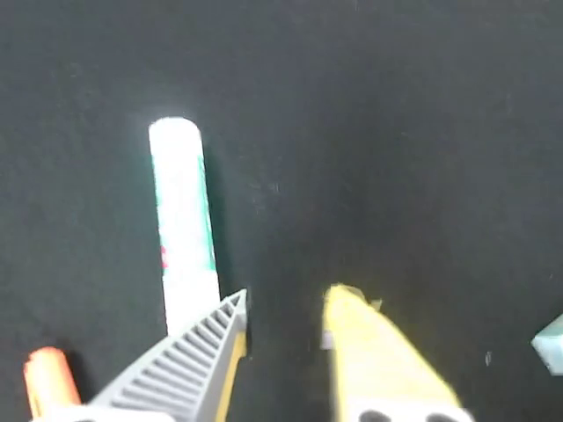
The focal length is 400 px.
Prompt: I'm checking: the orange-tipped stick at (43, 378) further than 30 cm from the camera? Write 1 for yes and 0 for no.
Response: 0

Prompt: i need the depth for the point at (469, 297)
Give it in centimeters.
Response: 17.1 cm.

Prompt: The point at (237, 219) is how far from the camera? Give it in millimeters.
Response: 165 mm.

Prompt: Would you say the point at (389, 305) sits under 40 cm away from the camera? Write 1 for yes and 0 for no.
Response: 1

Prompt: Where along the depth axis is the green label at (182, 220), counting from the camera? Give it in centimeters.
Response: 14.5 cm.

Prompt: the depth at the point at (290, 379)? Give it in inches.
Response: 6.1 in.

